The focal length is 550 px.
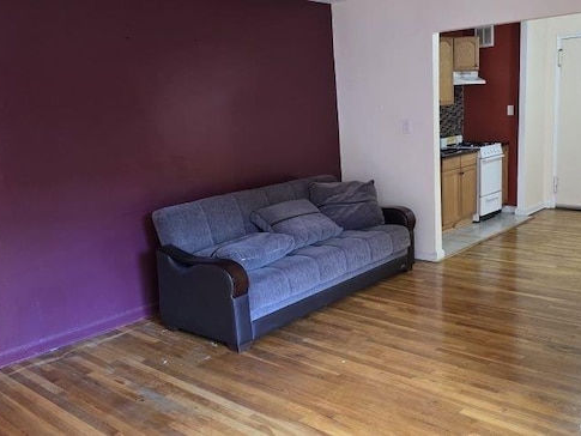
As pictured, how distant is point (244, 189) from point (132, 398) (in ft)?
6.97

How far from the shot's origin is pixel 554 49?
6.37 meters

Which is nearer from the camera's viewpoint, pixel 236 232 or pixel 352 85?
pixel 236 232

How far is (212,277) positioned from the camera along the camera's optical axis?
3.28 m

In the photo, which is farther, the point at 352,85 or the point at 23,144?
the point at 352,85

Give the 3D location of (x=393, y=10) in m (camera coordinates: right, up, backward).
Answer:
(0.87, 1.76, -4.66)

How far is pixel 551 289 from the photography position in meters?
4.00

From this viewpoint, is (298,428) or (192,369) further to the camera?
(192,369)

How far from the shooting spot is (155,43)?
152 inches

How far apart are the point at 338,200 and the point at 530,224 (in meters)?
2.68

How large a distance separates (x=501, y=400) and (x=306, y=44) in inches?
137

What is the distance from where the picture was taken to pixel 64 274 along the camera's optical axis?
140 inches

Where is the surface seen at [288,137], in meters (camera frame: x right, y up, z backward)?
(-0.02, 0.72, -4.91)

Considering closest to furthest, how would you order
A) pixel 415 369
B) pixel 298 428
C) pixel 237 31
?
pixel 298 428 < pixel 415 369 < pixel 237 31

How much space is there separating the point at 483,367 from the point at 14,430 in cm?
238

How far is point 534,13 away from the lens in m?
3.87

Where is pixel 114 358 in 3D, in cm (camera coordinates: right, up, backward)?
(-108, -86, -335)

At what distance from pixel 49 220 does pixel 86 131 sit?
0.63m

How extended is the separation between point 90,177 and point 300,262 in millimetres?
1491

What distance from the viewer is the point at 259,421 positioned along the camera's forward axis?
2.57 meters

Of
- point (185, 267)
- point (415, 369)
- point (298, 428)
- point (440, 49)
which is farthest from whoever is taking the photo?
point (440, 49)

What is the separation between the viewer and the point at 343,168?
214 inches

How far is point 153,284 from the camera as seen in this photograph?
4067 millimetres
